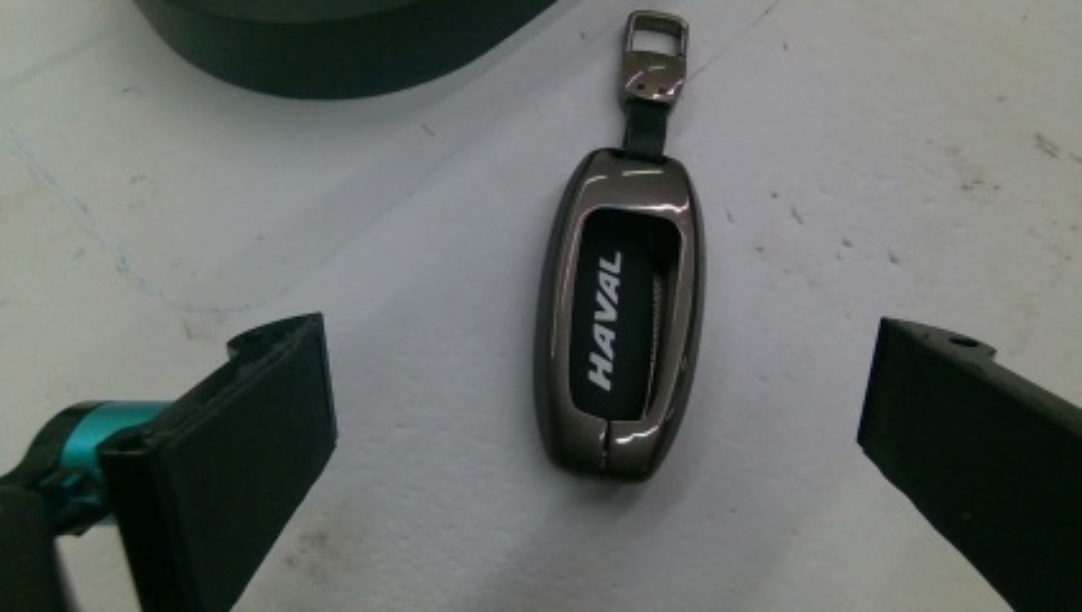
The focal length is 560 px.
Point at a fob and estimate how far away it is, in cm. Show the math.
Location: (621, 279)
Edges: (551, 236), (704, 252)
Size in the image = sqrt((704 - 551)^2 + (252 - 236)^2) = 154 px
Physical size: about 4.0 cm
Depth = focal length * physical size / size in the image = 560 * 4.0 / 154 = 14.5 cm
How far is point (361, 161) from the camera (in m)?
0.170
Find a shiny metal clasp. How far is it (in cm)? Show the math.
Location: (654, 70)
Edges: (623, 55), (684, 60)
Size in the image = sqrt((684 - 623)^2 + (60 - 55)^2) = 61 px
Physical size: about 2.0 cm
Depth = focal length * physical size / size in the image = 560 * 2.0 / 61 = 18.4 cm
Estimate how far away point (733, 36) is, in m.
0.194
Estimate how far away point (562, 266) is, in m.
0.141
